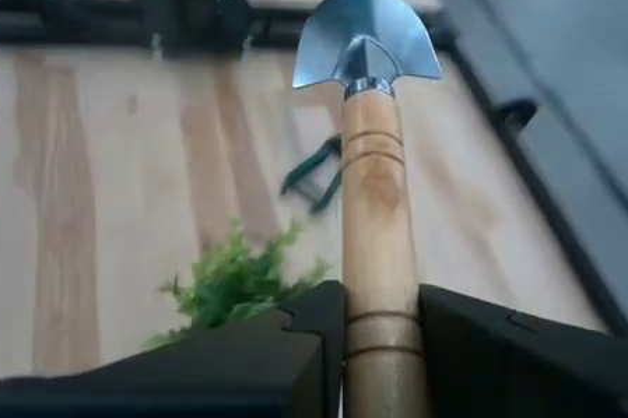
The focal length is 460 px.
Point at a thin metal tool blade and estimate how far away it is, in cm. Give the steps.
Position in the image: (362, 37)
Edges: (301, 37), (424, 26)
Span in the image = √((424 - 301)² + (37 - 26)²) = 123 px
Physical span ≈ 4.0 cm
Distance = focal length × physical span / span in the image = 460 × 4.0 / 123 = 15.0 cm
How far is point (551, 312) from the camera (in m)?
0.486
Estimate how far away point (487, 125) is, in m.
0.629
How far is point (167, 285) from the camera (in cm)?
40.0
